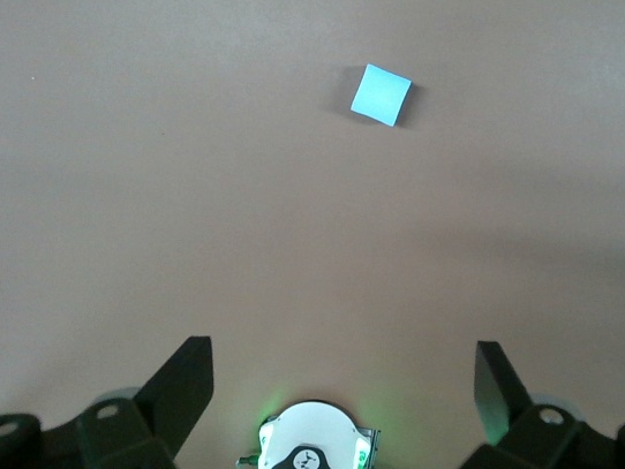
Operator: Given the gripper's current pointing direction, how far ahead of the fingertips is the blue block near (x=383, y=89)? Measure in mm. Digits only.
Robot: 411
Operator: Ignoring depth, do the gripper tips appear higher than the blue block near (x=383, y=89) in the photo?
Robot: no
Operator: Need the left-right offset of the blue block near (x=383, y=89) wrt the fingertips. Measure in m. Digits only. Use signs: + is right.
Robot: 0.023
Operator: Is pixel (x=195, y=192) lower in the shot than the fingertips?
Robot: no
